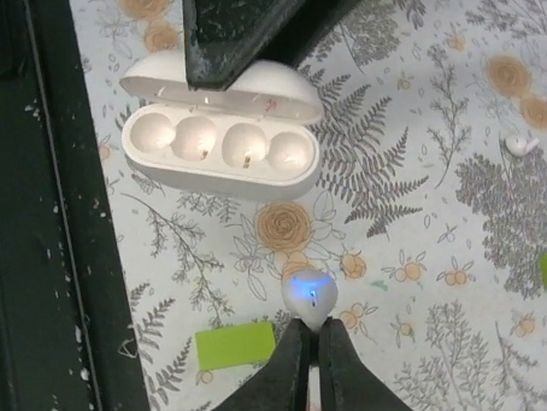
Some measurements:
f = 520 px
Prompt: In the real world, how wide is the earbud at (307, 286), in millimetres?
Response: 16

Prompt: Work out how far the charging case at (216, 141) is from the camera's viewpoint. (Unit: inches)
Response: 6.7

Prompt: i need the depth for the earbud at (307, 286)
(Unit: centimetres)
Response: 14.3

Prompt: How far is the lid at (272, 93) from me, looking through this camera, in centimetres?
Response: 15.5

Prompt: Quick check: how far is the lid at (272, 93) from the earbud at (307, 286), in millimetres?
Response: 59

